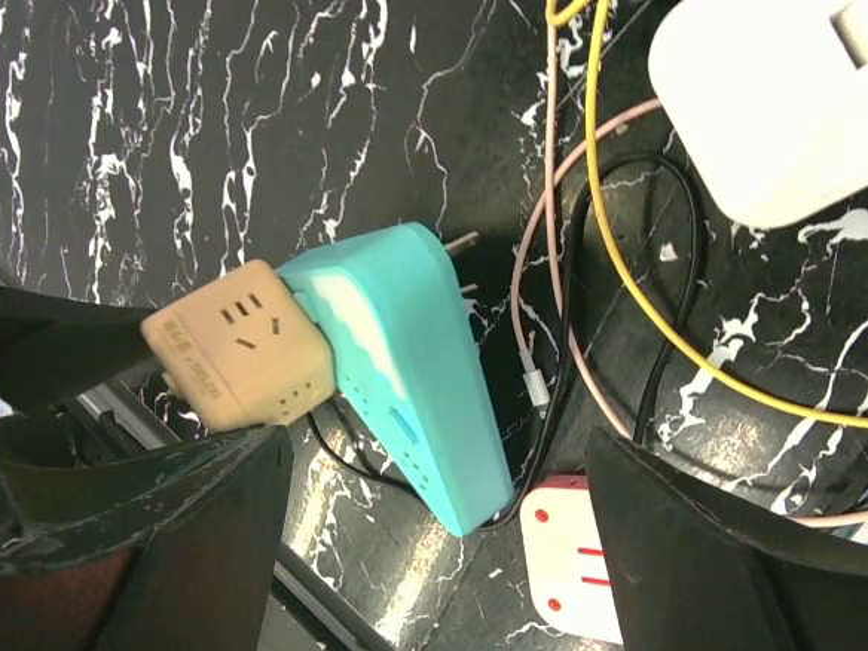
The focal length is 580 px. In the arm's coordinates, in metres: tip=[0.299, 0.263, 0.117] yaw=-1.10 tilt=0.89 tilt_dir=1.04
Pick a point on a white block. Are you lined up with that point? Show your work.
White block: at (775, 104)
Where the gripper would land if lowered straight down: (581, 377)
Offset right in the picture ≈ 0.067 m
Offset up in the picture ≈ 0.083 m
Picture right, in the arm's axes = (cos(yaw), sin(yaw)) = (cos(-1.10), sin(-1.10)) = (0.454, -0.891)
Picture up, in the arm's axes = (-sin(yaw), cos(yaw)) = (0.891, 0.454)
Move = offset right × picture right + offset up × picture up = 0.067 × (0.454, -0.891) + 0.083 × (0.891, 0.454) = (0.104, -0.022) m
Target = tip + move = (0.299, 0.263) + (0.104, -0.022) = (0.403, 0.241) m
Distance to move = √(0.104² + (-0.022)²) = 0.106 m
Lined up (within 0.02 m)? 0.106 ≥ 0.02, so no
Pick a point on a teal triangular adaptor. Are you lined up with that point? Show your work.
Teal triangular adaptor: at (403, 372)
Where the gripper would land if lowered straight down: (581, 377)
Offset right in the picture ≈ -0.037 m
Offset up in the picture ≈ 0.010 m
Picture right, in the arm's axes = (cos(yaw), sin(yaw)) = (cos(-1.10), sin(-1.10)) = (0.454, -0.891)
Picture up, in the arm's axes = (-sin(yaw), cos(yaw)) = (0.891, 0.454)
Move = offset right × picture right + offset up × picture up = -0.037 × (0.454, -0.891) + 0.010 × (0.891, 0.454) = (-0.008, 0.038) m
Target = tip + move = (0.299, 0.263) + (-0.008, 0.038) = (0.291, 0.301) m
Distance to move = √((-0.008)² + 0.038²) = 0.039 m
Lined up (within 0.02 m)? 0.039 ≥ 0.02, so no
